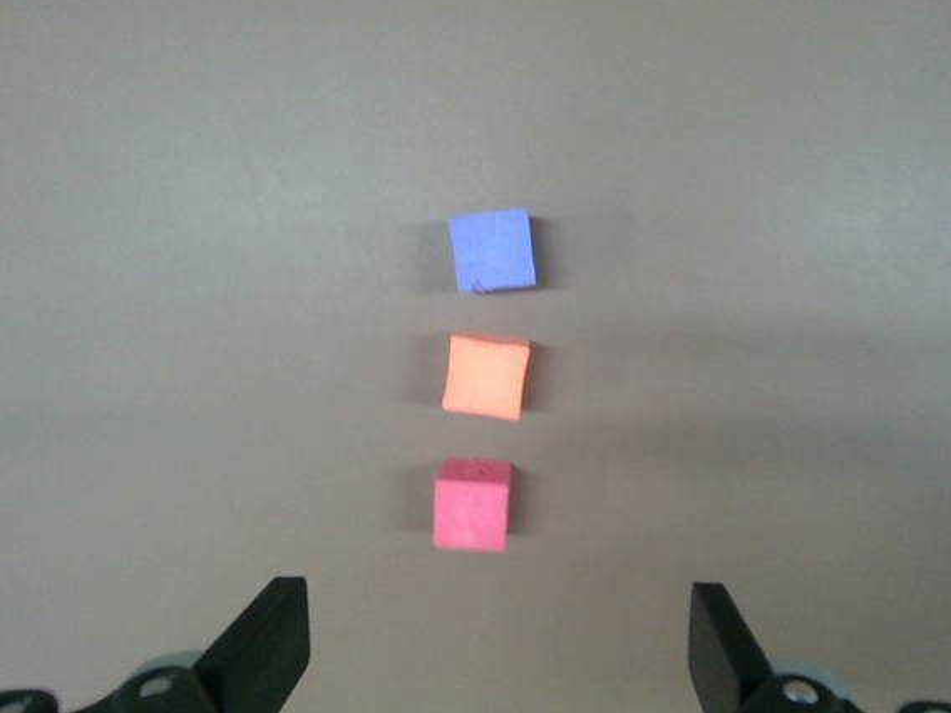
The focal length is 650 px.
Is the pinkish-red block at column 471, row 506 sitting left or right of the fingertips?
Compared with the jaws, the pinkish-red block at column 471, row 506 is off to the left.
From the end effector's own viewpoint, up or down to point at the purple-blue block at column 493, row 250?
In this camera frame, the fingers aim at the purple-blue block at column 493, row 250 once they move up.
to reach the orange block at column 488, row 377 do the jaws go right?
No
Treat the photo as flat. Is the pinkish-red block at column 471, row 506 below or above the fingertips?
The pinkish-red block at column 471, row 506 appears above the fingertips in the photo.
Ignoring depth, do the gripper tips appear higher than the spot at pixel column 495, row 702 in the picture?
Yes.
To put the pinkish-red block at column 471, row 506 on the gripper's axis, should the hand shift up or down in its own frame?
In the end effector's frame, the vertical direction toward the pinkish-red block at column 471, row 506 is down.
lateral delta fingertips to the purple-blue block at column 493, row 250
The left-right offset of the purple-blue block at column 493, row 250 with respect to the end effector is 2.8 cm to the left.
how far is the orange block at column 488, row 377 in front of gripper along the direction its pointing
The along-axis distance from the fingertips to the orange block at column 488, row 377 works out to 37.9 cm.
